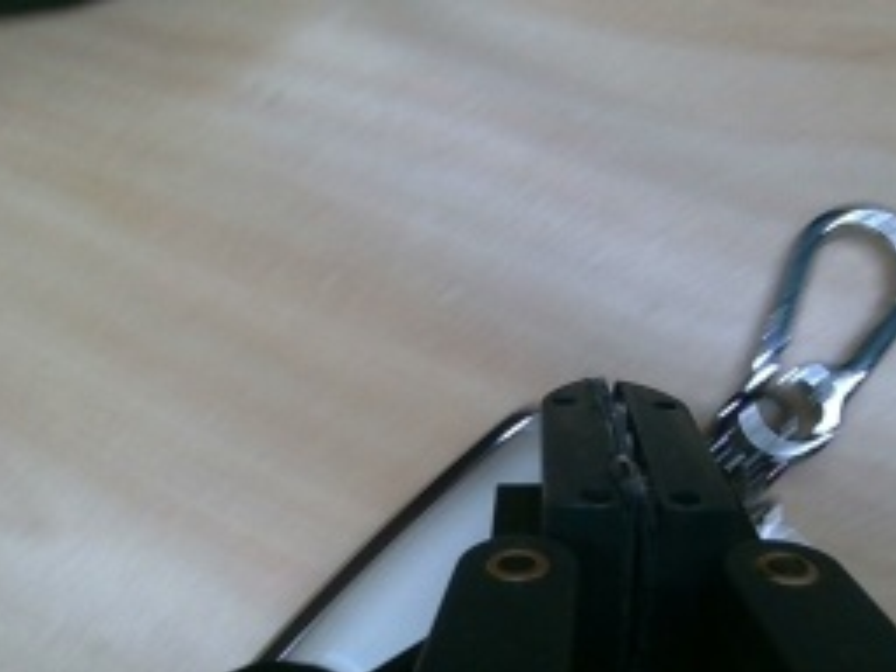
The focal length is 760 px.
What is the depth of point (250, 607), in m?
0.12
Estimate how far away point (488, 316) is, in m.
0.12
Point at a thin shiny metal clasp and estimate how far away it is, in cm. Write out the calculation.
Position in the image: (778, 414)
Edges: (765, 328), (862, 376)
Size in pixels = √((862 - 765)² + (376 - 328)²) = 108 px
Real size ≈ 1.7 cm
Depth = focal length × real size / size in pixels = 760 × 1.7 / 108 = 12.0 cm
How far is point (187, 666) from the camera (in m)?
0.12
